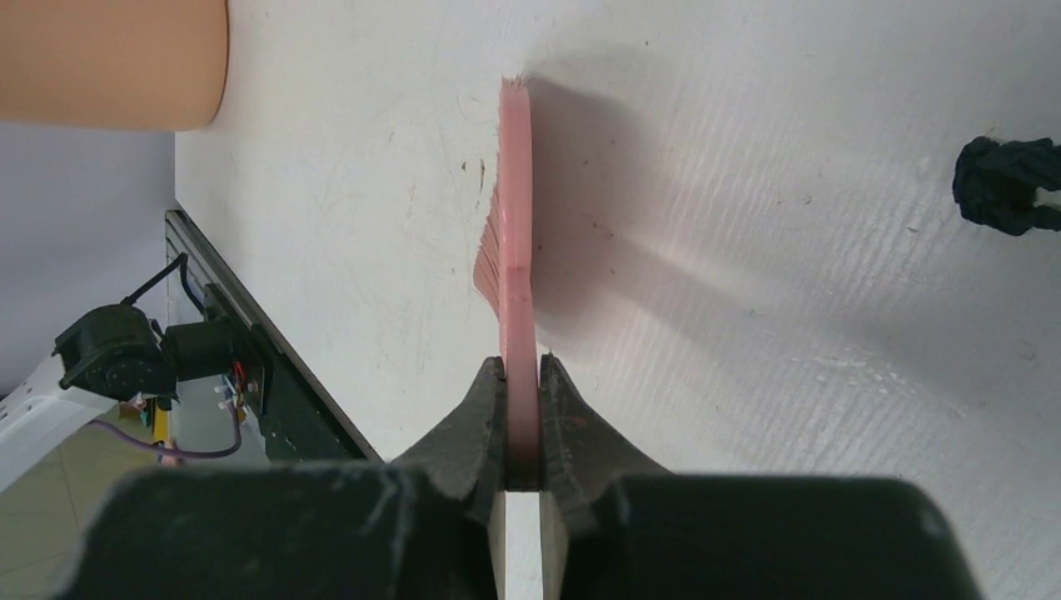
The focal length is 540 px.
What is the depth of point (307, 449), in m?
0.510
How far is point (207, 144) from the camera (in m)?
0.621
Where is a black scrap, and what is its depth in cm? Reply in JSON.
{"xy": [1000, 169], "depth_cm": 13.6}
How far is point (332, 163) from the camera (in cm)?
41.0
